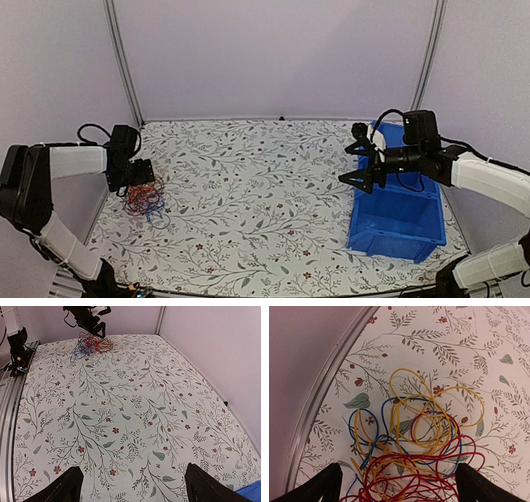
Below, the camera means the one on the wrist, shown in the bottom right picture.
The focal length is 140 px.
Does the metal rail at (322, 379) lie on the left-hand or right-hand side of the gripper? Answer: left
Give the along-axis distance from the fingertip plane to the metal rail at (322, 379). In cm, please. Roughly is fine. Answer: around 12 centimetres
